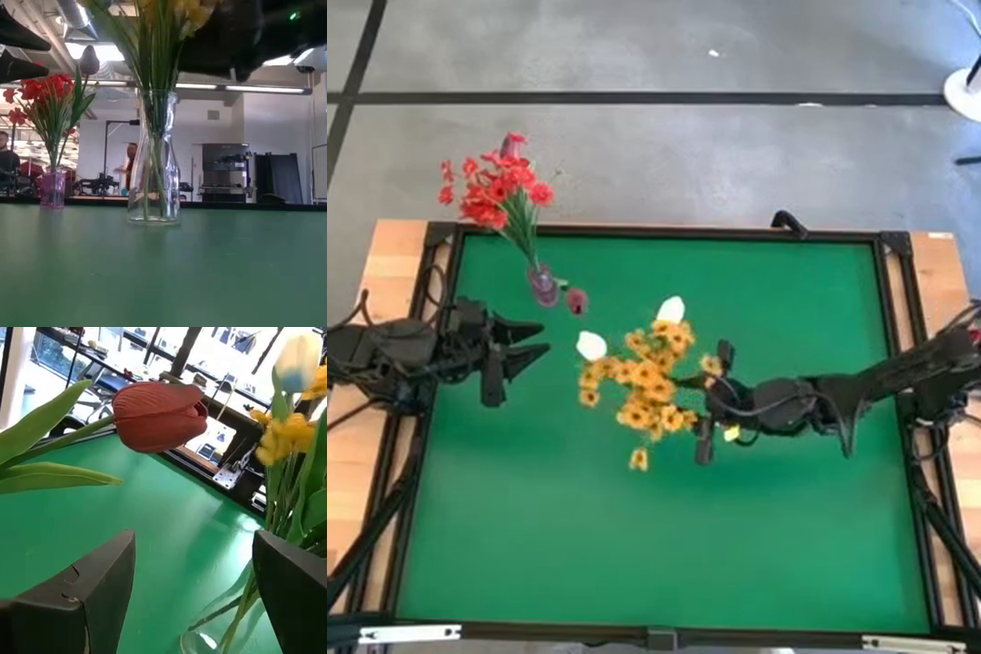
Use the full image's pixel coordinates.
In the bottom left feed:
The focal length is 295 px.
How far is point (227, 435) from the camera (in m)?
1.03
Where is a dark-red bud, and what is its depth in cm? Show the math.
Pixel: (156, 413)
Opposite edges: (113, 417), (206, 417)
Size in pixels = 206 - 113 = 93 px
Real size ≈ 4.2 cm
Distance = focal length × real size / size in pixels = 295 × 4.2 / 93 = 13.3 cm
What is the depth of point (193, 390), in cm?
13.2
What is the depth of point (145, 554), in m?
0.44
